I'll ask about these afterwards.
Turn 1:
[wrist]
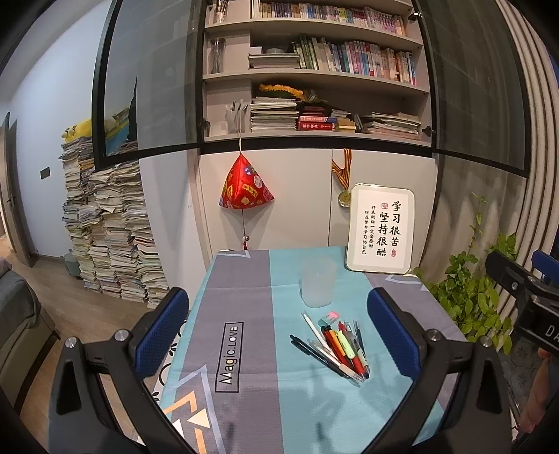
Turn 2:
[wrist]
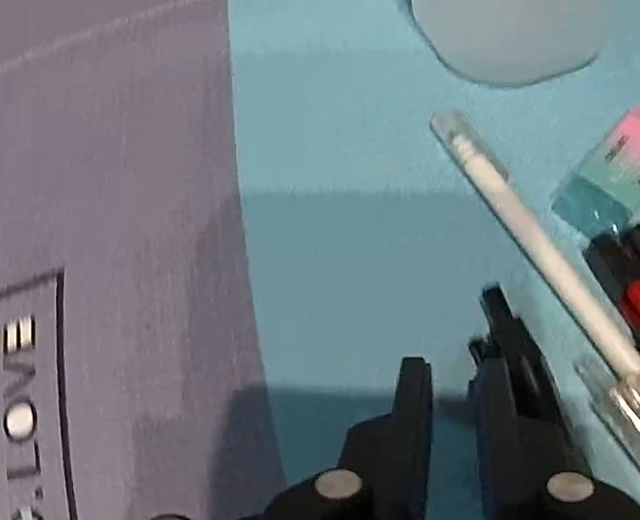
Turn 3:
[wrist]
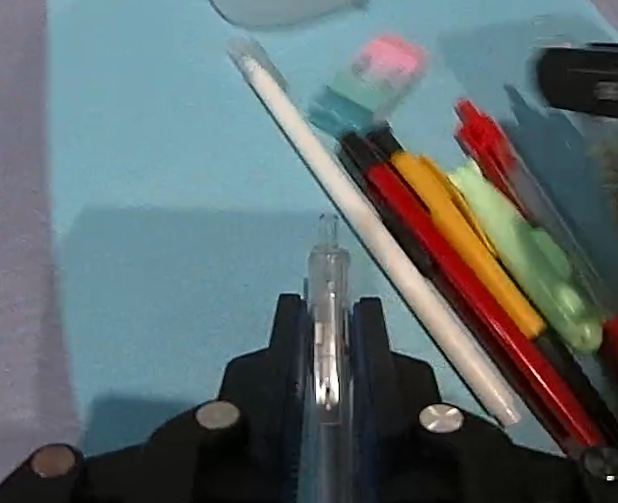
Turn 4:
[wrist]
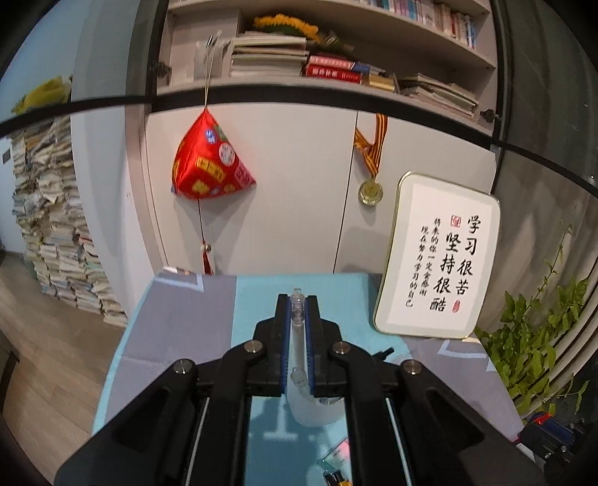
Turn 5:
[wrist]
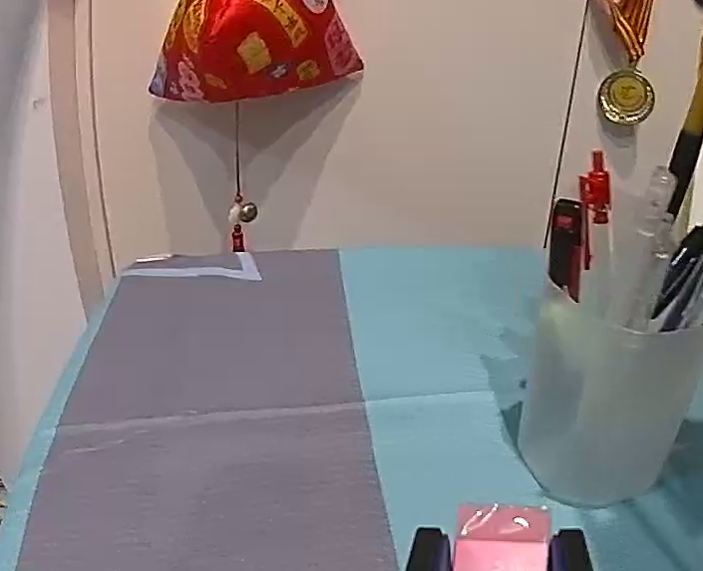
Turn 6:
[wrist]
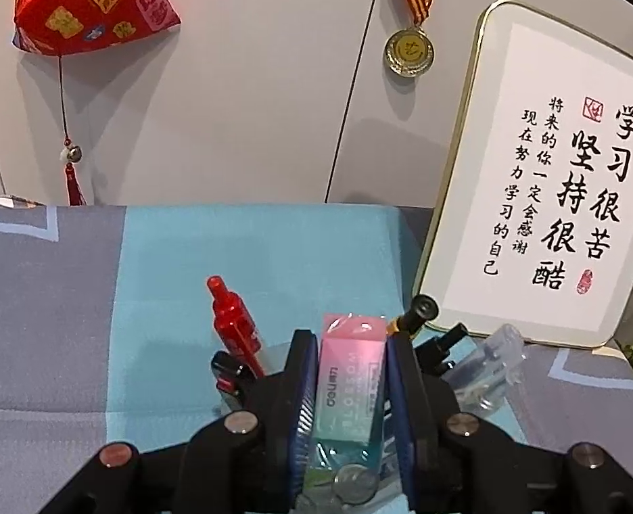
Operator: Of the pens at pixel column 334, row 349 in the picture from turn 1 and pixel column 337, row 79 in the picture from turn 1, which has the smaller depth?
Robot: The pens at pixel column 334, row 349 in the picture from turn 1.
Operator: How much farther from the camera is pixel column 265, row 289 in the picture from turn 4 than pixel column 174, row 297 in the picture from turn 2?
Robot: 23.0 cm.
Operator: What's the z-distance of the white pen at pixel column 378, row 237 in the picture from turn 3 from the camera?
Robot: 14.8 cm.
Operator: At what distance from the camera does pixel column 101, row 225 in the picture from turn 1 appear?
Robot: 91.8 cm.
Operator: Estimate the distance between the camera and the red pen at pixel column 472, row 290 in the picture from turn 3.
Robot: 13.7 cm.
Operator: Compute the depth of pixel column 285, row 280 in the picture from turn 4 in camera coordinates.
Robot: 41.1 cm.
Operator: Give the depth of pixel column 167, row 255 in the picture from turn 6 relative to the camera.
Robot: 30.2 cm.
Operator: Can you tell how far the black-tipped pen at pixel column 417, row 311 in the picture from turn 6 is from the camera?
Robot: 12.3 cm.
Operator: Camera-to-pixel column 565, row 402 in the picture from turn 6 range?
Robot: 25.4 cm.
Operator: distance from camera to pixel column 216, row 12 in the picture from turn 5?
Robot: 43.4 cm.
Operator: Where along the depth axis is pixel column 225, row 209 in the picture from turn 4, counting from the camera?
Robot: 55.9 cm.
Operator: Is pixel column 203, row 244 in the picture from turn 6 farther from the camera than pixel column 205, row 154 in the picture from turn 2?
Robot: Yes.
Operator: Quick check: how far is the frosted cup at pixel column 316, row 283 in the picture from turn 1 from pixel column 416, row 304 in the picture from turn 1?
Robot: 25.9 cm.
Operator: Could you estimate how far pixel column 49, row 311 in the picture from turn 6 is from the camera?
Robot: 24.2 cm.
